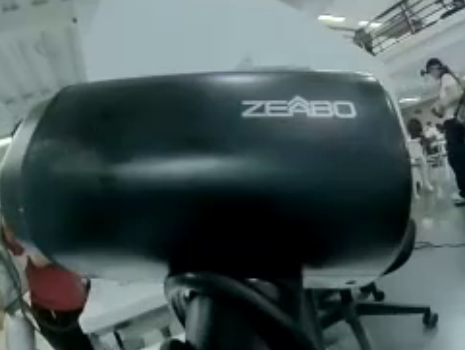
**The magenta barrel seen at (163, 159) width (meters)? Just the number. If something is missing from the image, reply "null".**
null

